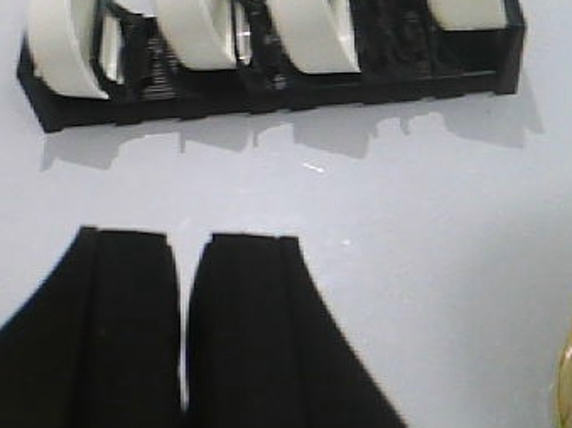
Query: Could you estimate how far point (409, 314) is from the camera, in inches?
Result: around 23.6 inches
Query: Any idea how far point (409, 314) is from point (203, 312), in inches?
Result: around 20.2 inches
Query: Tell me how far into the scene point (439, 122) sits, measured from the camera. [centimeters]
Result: around 68.4 centimeters
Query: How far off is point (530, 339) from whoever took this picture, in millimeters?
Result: around 584 millimeters
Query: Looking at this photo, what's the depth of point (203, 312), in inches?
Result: around 3.9 inches
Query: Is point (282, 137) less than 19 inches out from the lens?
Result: no
